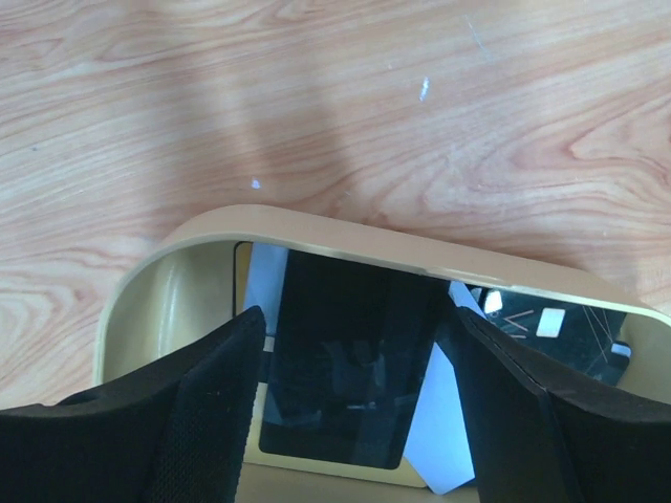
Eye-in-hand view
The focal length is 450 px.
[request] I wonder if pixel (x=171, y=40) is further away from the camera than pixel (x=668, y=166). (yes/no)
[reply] no
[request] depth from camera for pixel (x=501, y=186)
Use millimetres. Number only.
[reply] 161
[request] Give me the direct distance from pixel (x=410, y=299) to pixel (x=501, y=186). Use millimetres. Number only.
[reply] 54
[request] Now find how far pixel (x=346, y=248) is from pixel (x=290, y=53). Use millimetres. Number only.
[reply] 66
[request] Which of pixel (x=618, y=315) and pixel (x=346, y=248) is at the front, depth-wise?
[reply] pixel (x=346, y=248)
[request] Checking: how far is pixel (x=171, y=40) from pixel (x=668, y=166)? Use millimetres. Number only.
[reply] 179
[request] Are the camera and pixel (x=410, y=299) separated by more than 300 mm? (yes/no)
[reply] no
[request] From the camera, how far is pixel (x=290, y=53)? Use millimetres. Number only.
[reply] 143
